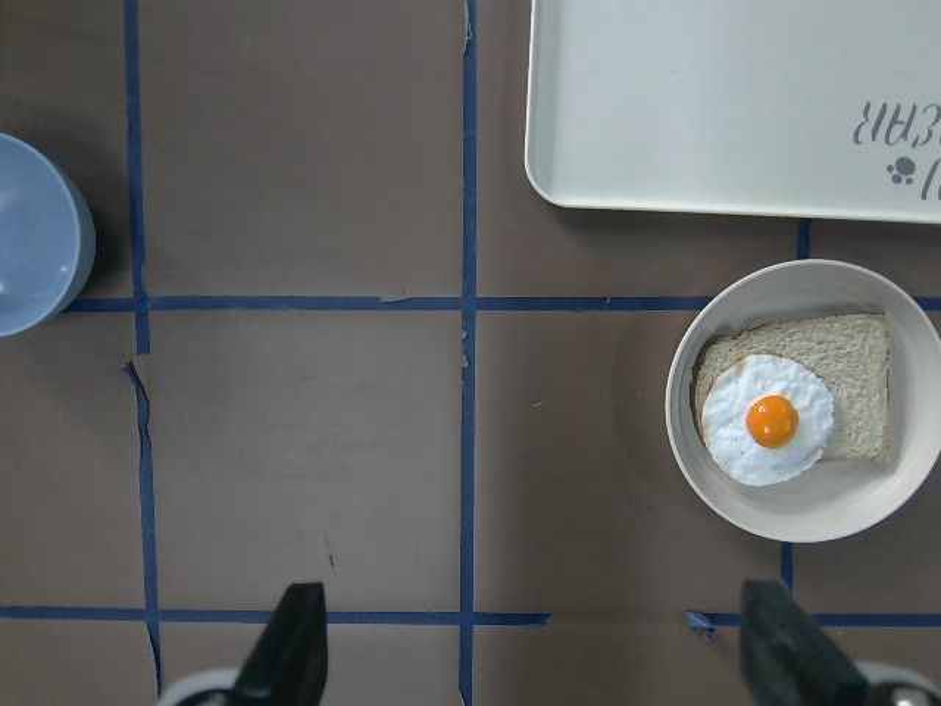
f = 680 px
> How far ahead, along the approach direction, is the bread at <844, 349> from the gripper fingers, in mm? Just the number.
320
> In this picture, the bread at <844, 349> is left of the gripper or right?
right
